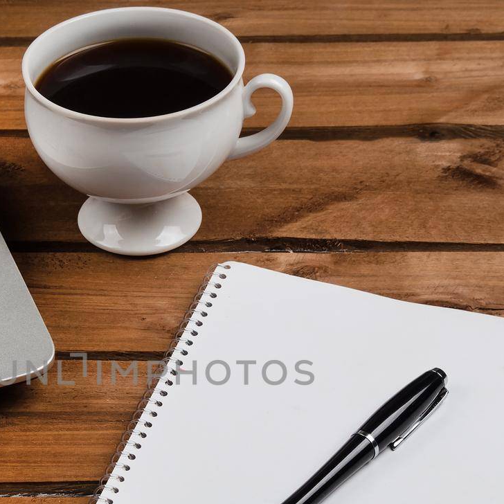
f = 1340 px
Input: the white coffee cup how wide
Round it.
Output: The physical width of the white coffee cup comes out to 10 cm.
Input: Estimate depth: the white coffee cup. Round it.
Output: The camera is separated from the white coffee cup by 53 cm.
